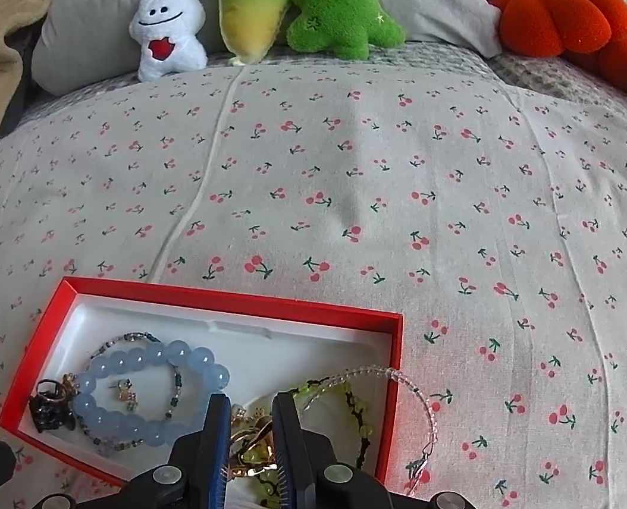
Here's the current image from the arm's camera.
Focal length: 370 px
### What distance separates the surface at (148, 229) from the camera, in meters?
0.273 meters, roughly.

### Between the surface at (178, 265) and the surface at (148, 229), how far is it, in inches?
It comes to 2.2 inches.

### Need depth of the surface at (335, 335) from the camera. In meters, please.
Somewhere near 0.160 meters.

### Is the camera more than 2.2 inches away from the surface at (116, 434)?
Yes.

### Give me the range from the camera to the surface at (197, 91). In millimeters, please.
The surface at (197, 91) sits about 364 millimeters away.

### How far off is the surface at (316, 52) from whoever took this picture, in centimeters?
It's 49.4 centimeters away.

